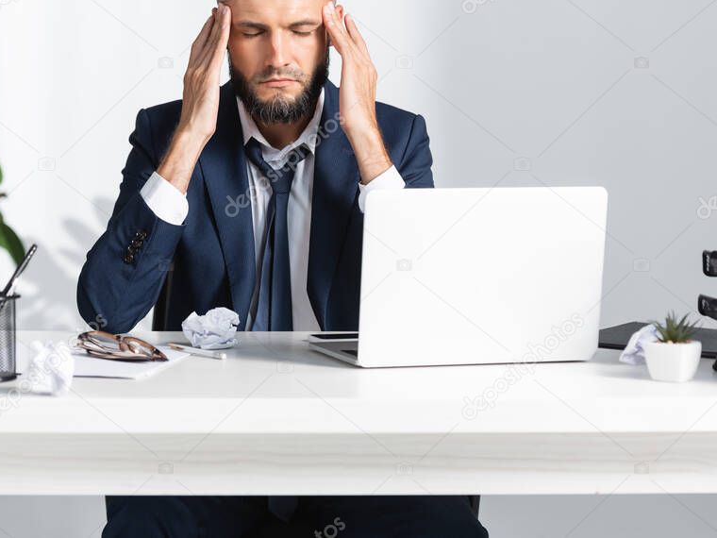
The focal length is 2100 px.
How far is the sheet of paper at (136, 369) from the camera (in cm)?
262.5
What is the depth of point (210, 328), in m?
2.792
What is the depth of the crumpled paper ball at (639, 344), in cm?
270.0
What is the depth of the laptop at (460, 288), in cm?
262.2
